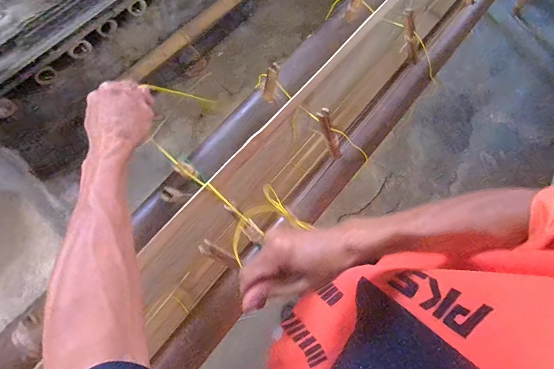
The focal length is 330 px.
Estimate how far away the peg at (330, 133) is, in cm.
40.2
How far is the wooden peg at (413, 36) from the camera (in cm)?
45.9
